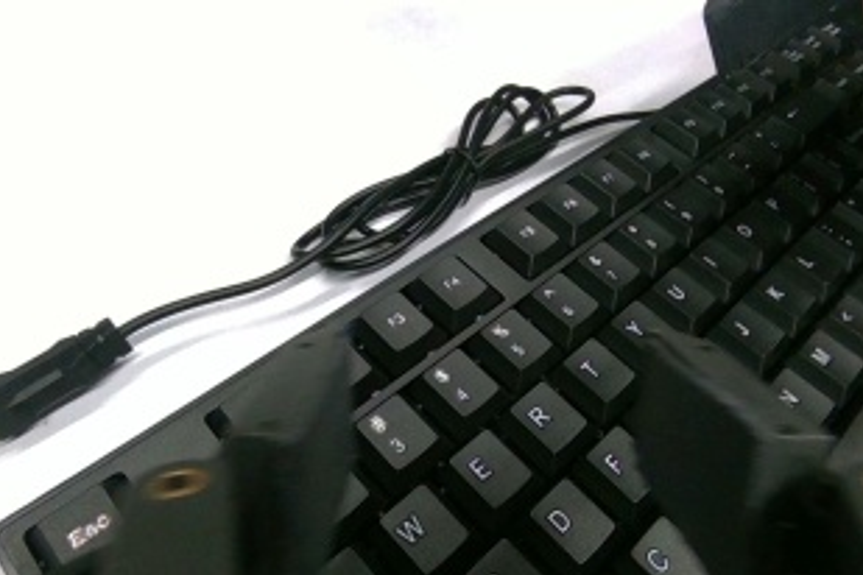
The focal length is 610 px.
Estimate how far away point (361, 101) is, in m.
0.235
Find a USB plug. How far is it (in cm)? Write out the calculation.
Location: (26, 392)
Edges: (13, 373), (38, 416)
Apparent size = √((38 - 13)² + (416 - 373)²) = 50 px
Actual size ≈ 1.2 cm
Depth = focal length × actual size / apparent size = 610 × 1.2 / 50 = 14.6 cm
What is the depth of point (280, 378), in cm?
7.8
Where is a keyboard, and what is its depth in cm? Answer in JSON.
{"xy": [724, 230], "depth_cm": 18.1}
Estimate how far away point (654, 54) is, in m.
0.271
